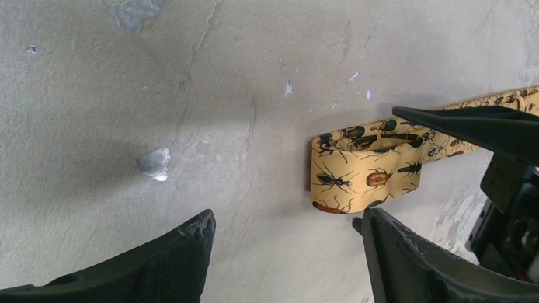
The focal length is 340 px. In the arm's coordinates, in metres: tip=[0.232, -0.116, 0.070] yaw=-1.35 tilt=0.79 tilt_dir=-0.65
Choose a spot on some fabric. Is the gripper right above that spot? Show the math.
Fabric: pixel (370, 156)
Going straight down, the gripper lands at: (232, 172)
Gap right in the image ≈ 0.071 m
Gap up in the image ≈ 0.007 m
Image right, in the arm's axes = (cos(yaw), sin(yaw)) = (cos(-1.35), sin(-1.35)) = (0.219, -0.976)
Image up, in the arm's axes = (-sin(yaw), cos(yaw)) = (0.976, 0.219)
Move = gap right * image right + gap up * image up = 0.071 * (0.219, -0.976) + 0.007 * (0.976, 0.219) = (0.022, -0.068) m
Target = tip + move = (0.232, -0.116) + (0.022, -0.068) = (0.254, -0.184) m
Length of the move = sqrt(0.022^2 + (-0.068)^2) = 0.071 m
Lined up (within 0.02 m)? 0.071 >= 0.02, so no
